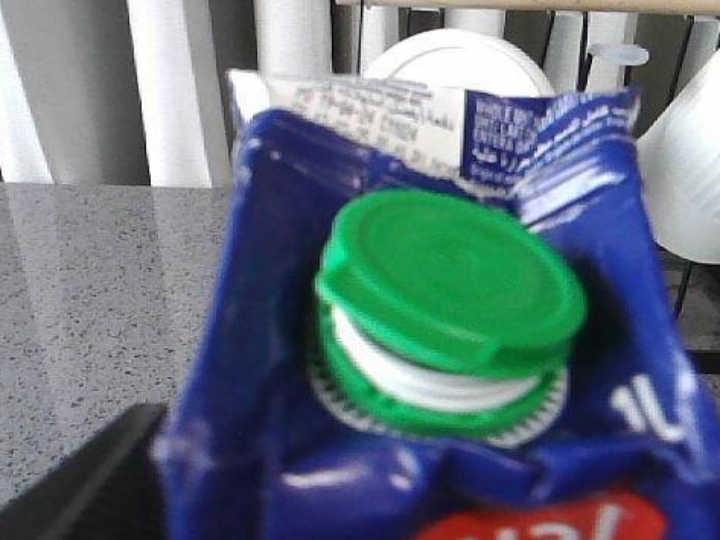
Please report the distance between the lens and the point at (117, 519). Round it.
9 cm
More than 65 cm between the camera and the point at (679, 155)? (yes/no)
No
Tell me which of the point at (262, 393) and the point at (113, 416) is more distant from the lens.
The point at (113, 416)
How far into the scene is the point at (38, 338), counting from the camera? Round it.
39 cm
How far from the camera would you say the point at (711, 253) is? Round it.
35 cm
What is the depth value of the point at (218, 499)? Round it.
7 cm
Can you estimate how far the point at (38, 338) is from the point at (218, 499)? Round it.
35 cm
